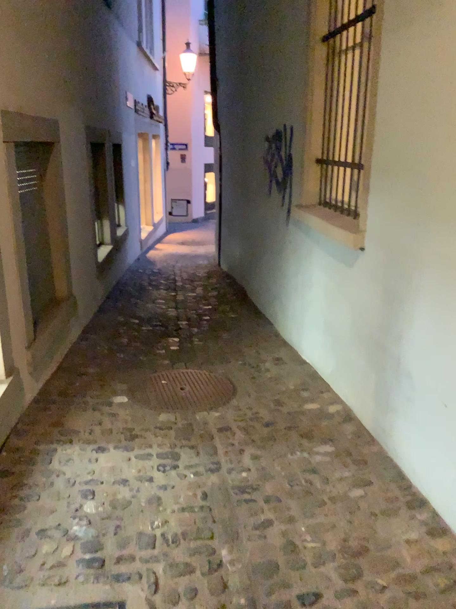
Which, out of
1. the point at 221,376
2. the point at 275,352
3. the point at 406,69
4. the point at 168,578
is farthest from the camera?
the point at 275,352

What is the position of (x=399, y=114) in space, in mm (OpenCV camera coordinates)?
(760, -810, 2234)

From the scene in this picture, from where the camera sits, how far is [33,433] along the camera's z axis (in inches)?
104

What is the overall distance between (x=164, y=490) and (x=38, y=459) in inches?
25.7

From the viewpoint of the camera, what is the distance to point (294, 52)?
394 centimetres

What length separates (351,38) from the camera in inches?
122

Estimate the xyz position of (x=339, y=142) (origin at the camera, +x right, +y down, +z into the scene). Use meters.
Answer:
(0.75, -1.03, 3.35)

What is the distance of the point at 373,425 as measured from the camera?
2639 millimetres

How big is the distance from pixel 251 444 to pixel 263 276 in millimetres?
2588

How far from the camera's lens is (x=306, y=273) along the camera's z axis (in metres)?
3.78

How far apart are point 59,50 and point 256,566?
11.8ft

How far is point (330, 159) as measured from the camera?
3.58 metres

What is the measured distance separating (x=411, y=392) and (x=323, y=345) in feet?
3.95

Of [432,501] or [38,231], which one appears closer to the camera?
[432,501]

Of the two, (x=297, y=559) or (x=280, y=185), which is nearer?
(x=297, y=559)

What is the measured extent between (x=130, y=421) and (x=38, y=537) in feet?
3.23

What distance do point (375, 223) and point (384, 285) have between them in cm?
32

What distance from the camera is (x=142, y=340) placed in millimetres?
4273

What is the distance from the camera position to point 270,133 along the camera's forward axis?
452 centimetres

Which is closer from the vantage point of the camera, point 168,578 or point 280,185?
point 168,578

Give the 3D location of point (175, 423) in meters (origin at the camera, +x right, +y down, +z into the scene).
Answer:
(-0.29, 0.71, 2.85)

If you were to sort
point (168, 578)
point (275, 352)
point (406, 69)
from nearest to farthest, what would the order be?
point (168, 578), point (406, 69), point (275, 352)

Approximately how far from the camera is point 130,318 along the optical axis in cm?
484
